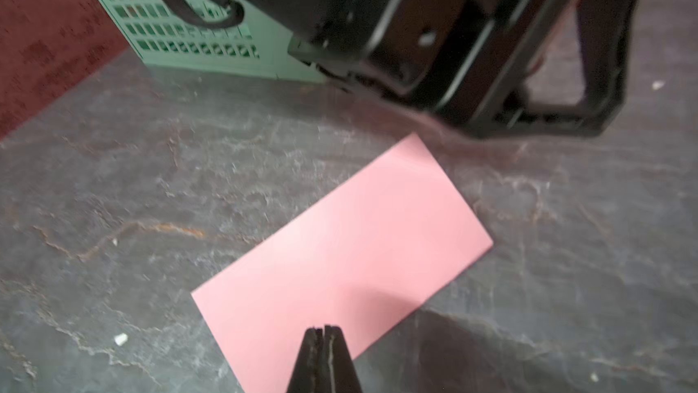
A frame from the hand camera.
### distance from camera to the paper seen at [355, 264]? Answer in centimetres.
14.2 centimetres

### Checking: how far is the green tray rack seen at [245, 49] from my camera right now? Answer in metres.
0.301 metres

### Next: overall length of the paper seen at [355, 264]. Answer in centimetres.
14.8 centimetres

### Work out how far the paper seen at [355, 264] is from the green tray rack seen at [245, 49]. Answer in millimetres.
258 millimetres

